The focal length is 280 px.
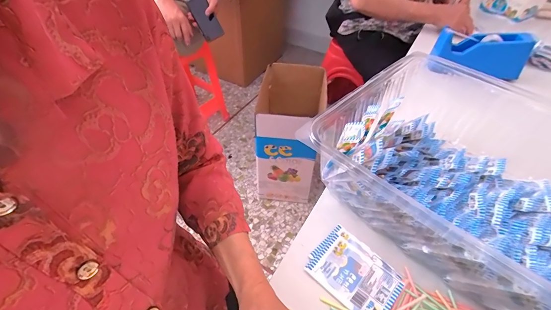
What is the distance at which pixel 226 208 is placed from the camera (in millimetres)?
342

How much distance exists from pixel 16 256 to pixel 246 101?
5.038 feet

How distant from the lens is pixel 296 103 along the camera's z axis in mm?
1126

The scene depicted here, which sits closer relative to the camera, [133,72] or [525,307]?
[133,72]

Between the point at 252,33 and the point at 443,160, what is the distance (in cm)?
147.0

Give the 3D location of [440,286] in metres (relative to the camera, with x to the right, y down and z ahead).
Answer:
(0.214, 0.172, 0.368)

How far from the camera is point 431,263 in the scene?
37.5 centimetres

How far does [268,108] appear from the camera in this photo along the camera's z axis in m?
1.175

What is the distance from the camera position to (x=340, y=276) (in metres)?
0.369

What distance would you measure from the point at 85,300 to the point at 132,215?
0.225ft

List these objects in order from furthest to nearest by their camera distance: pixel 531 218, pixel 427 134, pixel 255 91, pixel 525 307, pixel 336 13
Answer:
pixel 255 91
pixel 336 13
pixel 427 134
pixel 531 218
pixel 525 307

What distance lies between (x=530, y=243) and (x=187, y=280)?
0.424m

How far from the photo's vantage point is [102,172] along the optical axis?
221 millimetres

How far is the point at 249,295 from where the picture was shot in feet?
0.901

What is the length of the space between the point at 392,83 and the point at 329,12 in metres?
0.754

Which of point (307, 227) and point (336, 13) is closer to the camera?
point (307, 227)

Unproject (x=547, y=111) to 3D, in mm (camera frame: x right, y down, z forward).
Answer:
(418, -68, 435)

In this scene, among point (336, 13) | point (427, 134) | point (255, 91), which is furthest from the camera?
point (255, 91)

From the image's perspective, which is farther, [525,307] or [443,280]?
[443,280]

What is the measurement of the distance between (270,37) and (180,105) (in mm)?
1575

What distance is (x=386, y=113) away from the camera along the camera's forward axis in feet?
1.518

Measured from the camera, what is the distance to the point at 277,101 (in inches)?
45.60

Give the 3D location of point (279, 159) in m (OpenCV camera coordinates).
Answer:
(0.014, 0.015, 1.033)
